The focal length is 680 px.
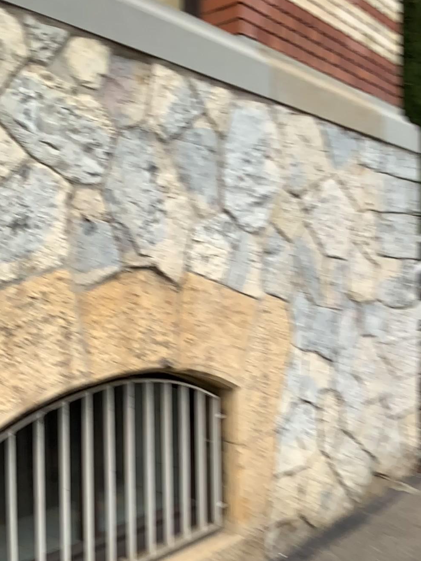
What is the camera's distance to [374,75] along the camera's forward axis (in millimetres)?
4215

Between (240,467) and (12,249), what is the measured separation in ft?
5.07

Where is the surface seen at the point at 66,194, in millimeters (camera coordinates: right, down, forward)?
(-473, -282, 2256)

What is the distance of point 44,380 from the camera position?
2155 mm

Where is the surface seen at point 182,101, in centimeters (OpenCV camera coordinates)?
(-11, -70, 272)

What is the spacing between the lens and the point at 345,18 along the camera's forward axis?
3948 mm

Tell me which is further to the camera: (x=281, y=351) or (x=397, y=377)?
(x=397, y=377)

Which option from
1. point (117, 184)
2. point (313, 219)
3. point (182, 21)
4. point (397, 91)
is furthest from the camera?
point (397, 91)

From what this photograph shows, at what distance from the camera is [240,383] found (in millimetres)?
2970

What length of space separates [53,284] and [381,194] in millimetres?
2464

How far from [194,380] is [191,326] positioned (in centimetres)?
25

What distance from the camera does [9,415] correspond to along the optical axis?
80.9 inches

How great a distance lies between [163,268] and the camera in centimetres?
260

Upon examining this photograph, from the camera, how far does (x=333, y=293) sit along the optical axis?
364 centimetres

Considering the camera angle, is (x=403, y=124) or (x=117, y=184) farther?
(x=403, y=124)

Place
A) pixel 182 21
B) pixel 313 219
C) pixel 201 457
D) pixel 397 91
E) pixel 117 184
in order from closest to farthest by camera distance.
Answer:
pixel 117 184 < pixel 182 21 < pixel 201 457 < pixel 313 219 < pixel 397 91

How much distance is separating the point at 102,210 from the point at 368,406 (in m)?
2.25

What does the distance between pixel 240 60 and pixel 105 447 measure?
5.66ft

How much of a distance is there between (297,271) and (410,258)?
1391mm

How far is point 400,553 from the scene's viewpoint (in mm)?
3327

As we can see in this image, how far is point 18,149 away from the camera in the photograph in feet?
6.94

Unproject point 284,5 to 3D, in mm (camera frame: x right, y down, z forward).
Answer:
(375, -1386, 3508)

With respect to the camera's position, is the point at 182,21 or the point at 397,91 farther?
the point at 397,91
